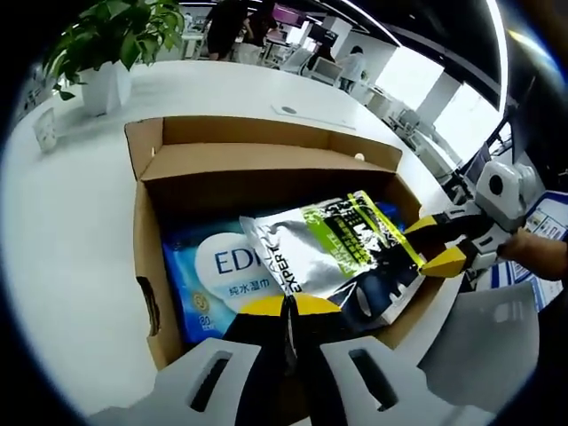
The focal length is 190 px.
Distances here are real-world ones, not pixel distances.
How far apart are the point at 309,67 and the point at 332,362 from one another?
3.19 m

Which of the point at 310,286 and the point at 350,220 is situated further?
the point at 350,220

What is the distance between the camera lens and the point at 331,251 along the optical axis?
0.15 meters

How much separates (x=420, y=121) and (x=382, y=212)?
4.44m

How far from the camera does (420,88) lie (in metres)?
3.25

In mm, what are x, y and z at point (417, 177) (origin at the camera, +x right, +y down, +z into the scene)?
(453, -124, 549)

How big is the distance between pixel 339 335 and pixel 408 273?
0.13 meters

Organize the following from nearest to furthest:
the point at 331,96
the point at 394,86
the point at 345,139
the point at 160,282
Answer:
the point at 160,282 → the point at 345,139 → the point at 331,96 → the point at 394,86

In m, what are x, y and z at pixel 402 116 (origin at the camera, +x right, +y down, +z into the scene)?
(2.748, -2.329, 3.564)

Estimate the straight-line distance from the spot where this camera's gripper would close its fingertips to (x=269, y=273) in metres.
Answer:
0.03

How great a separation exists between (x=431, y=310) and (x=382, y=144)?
0.30 m

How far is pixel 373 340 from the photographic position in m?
0.06

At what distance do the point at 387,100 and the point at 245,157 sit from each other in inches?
203.88

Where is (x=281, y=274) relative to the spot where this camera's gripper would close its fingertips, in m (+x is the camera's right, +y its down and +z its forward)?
(-0.003, -0.007, 0.002)

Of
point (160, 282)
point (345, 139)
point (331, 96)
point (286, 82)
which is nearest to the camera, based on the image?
point (160, 282)

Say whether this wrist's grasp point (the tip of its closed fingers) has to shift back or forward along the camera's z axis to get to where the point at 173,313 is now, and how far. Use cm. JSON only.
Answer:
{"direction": "back", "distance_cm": 3.7}

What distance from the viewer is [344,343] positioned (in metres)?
0.06

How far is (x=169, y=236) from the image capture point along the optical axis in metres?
0.13

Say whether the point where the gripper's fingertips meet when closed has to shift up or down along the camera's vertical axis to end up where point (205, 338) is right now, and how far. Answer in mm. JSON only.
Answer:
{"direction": "down", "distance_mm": 37}

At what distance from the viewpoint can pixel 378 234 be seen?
0.17 m

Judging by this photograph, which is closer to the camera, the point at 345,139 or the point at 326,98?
the point at 345,139

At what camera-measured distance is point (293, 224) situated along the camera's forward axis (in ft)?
0.51

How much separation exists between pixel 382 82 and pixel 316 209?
608.4 cm

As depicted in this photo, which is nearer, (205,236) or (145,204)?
(145,204)

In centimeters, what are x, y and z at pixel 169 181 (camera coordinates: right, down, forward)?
(-7.8, -2.0, 10.3)

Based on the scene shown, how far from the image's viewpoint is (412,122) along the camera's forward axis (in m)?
3.36

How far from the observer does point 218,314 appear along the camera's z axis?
121 mm
